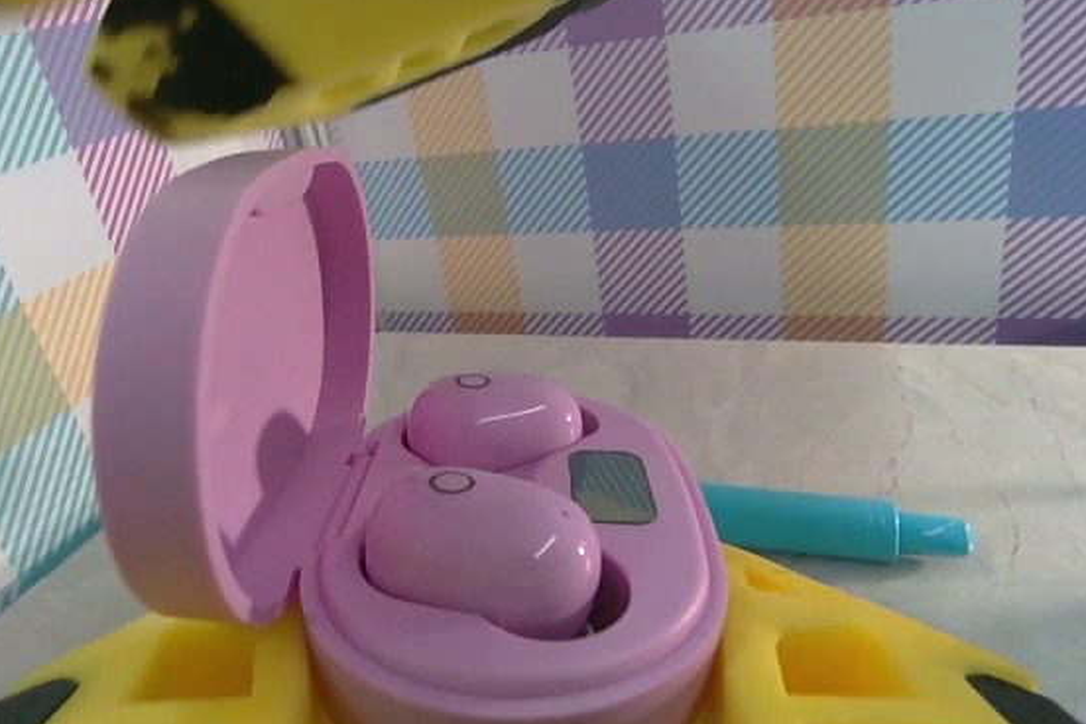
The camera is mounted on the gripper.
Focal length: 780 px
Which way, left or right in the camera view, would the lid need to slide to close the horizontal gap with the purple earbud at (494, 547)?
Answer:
right
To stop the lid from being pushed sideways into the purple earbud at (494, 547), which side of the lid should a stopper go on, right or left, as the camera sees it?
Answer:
right
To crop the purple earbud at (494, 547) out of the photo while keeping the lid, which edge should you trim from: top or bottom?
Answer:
bottom
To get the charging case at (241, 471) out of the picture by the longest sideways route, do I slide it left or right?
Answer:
right
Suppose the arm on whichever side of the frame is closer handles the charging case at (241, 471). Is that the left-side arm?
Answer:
yes
